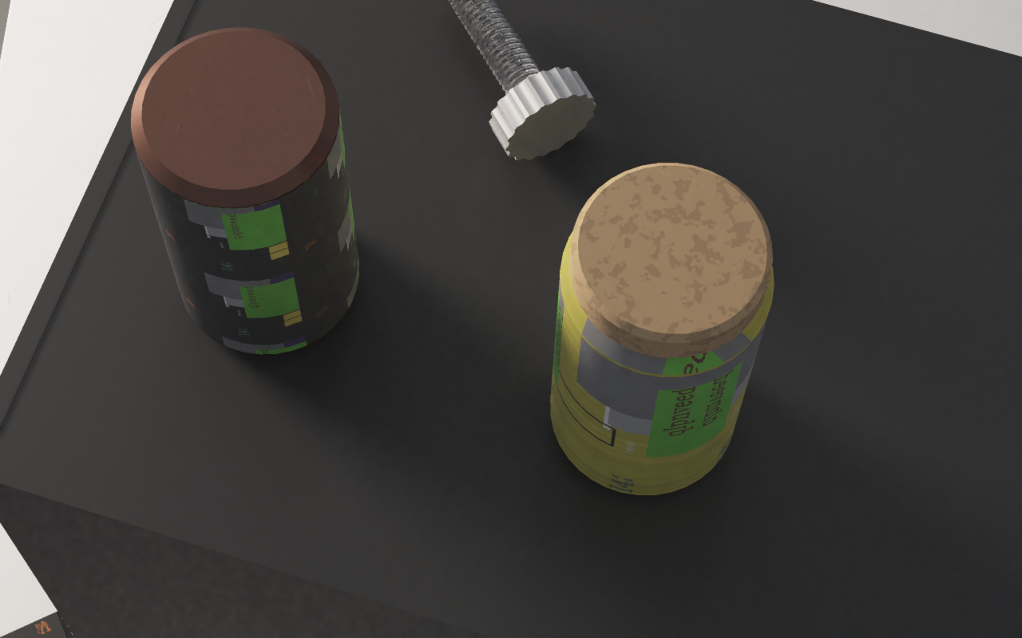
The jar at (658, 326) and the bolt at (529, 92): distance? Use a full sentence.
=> The Euclidean distance from the jar at (658, 326) to the bolt at (529, 92) measures 17 centimetres.
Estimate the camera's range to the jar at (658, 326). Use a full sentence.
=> The range from the camera to the jar at (658, 326) is 61 centimetres.
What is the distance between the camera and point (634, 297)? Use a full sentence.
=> The camera is separated from point (634, 297) by 61 centimetres.
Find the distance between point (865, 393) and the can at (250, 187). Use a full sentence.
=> In the real scene, point (865, 393) and the can at (250, 187) are separated by 24 centimetres, point to point.
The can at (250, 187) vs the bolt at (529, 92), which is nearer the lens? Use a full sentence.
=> Between the can at (250, 187) and the bolt at (529, 92), the one that comes first in depth is the can.
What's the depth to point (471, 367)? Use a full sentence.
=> The z-distance from the camera to point (471, 367) is 74 centimetres.
